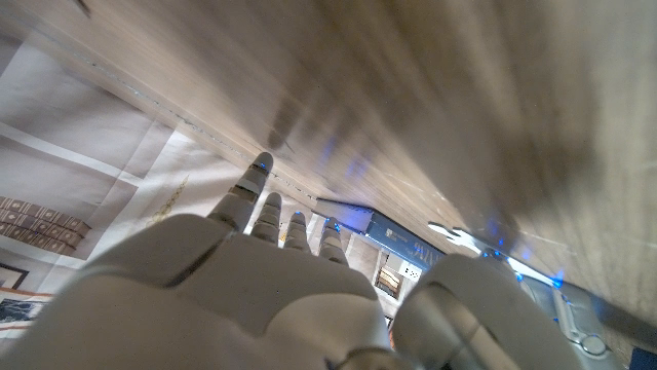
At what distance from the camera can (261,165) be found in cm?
13.2
